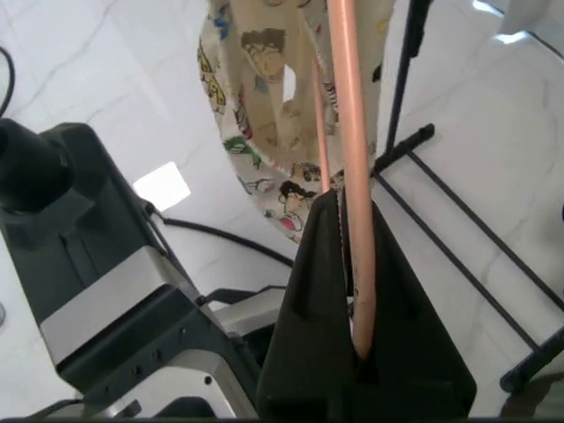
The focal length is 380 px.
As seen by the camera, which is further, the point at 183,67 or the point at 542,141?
the point at 183,67

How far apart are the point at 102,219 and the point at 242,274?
752 mm

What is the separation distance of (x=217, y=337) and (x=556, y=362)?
98.2cm

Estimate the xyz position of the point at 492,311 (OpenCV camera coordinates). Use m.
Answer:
(0.596, 0.284, 1.024)

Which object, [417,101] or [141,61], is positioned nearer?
[417,101]

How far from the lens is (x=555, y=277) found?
1.029m

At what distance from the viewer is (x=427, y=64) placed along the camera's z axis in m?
1.400

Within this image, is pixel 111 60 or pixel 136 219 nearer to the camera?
pixel 136 219

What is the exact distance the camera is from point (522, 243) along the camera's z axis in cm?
108.5

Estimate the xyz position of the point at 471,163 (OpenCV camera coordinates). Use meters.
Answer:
(0.632, -0.159, 1.216)

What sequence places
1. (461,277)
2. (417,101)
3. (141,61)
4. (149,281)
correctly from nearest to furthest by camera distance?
(149,281) → (461,277) → (417,101) → (141,61)

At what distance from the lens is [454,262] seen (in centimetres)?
109.2

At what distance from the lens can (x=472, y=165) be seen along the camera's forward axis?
1213 mm

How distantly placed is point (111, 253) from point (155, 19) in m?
1.573

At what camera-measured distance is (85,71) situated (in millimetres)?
1611

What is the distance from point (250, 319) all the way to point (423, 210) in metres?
0.650

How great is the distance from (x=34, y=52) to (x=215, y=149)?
102.4 centimetres

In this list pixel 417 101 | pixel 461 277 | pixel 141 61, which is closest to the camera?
pixel 461 277

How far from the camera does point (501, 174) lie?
118.5 cm

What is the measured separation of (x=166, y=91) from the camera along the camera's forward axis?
1.503 meters

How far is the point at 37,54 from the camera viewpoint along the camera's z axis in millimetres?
1696

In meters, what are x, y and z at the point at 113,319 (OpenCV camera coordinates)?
(-0.172, 0.110, 0.397)

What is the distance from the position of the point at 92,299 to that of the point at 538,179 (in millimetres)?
1285
